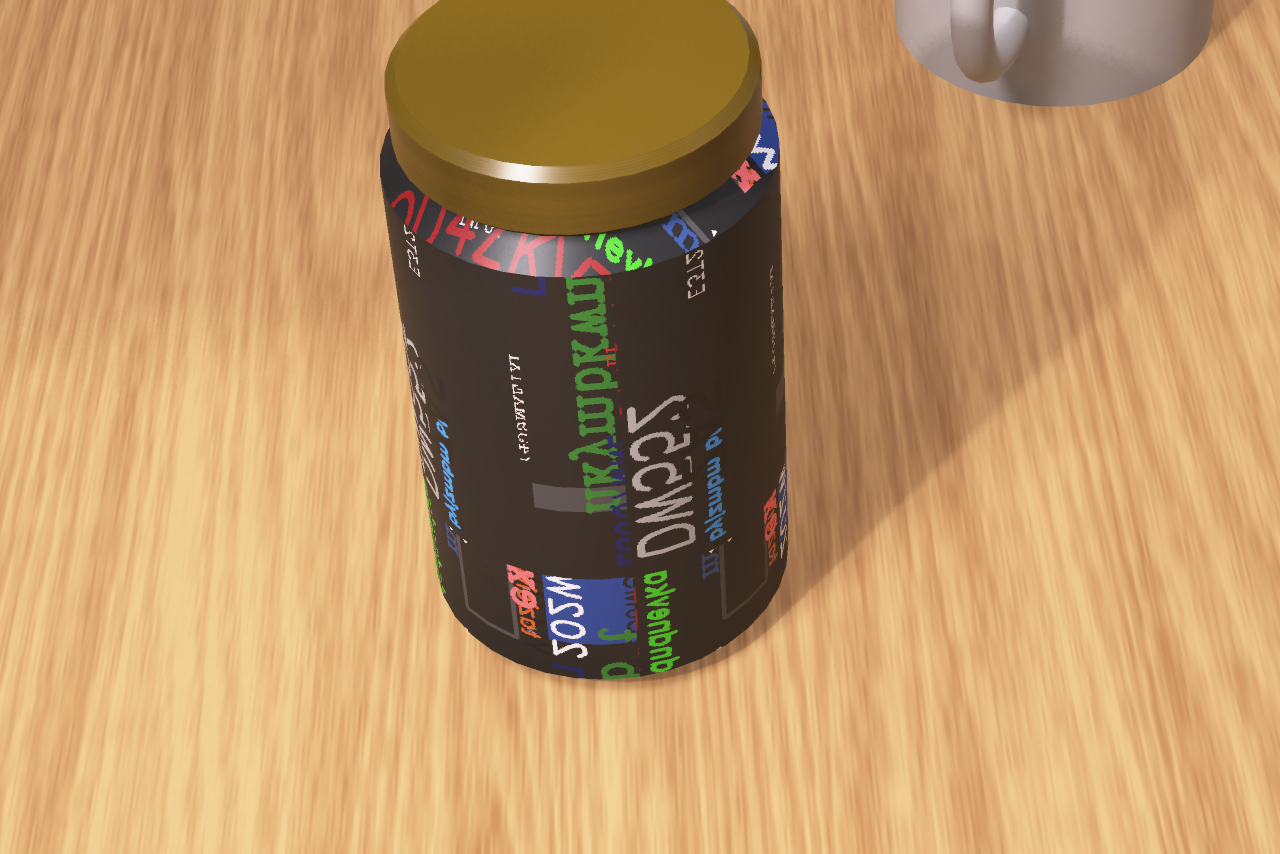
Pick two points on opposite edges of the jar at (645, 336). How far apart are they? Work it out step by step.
Physical size ≈ 7.0 cm
Edge pixels: (404, 342), (783, 334)
Size in pixels = √((783 − 404)² + (342 − 334)²) = 379 px
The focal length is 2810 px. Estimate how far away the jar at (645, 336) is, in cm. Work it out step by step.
Depth = focal length × physical size ÷ size in pixels = 2810 × 7.0 ÷ 379 = 51.9 cm
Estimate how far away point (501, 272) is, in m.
0.482
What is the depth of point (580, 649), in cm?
54.4
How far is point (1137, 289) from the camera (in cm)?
63.6
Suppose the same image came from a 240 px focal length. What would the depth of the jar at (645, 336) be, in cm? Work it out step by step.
Depth = focal length × physical size ÷ size in pixels = 240 × 7.0 ÷ 379 = 4.4 cm
